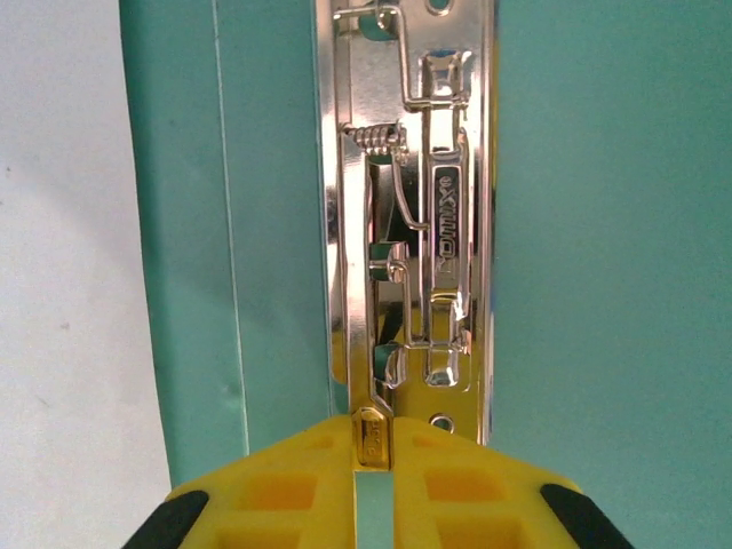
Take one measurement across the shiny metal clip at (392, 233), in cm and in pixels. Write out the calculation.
True size ≈ 3.1 cm
Edges: (326, 235), (490, 231)
Size in the image = √((490 - 326)² + (235 - 231)²) = 164 px
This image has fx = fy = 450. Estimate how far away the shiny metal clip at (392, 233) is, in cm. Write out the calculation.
Distance from the camera = focal length × true size / size in the image = 450 × 3.1 / 164 = 8.5 cm
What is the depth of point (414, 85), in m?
0.08
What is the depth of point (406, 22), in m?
0.08
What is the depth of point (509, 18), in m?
0.09
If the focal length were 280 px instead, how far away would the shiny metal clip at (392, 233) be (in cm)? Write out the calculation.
Distance from the camera = focal length × true size / size in the image = 280 × 3.1 / 164 = 5.3 cm
